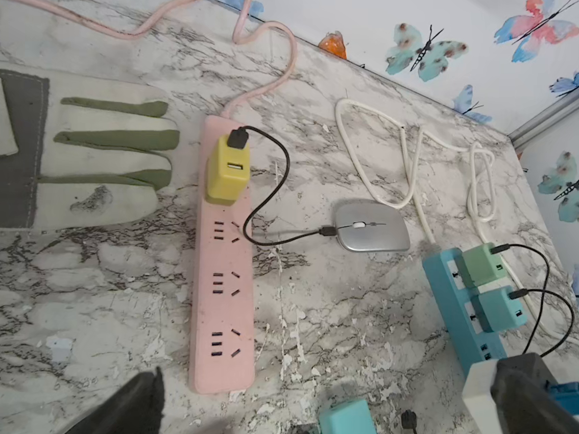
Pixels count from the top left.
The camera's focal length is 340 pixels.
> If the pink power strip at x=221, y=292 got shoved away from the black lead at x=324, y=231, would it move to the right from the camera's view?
No
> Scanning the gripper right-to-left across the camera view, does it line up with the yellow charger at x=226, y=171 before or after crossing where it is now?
After
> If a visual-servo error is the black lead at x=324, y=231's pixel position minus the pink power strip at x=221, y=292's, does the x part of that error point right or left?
Right
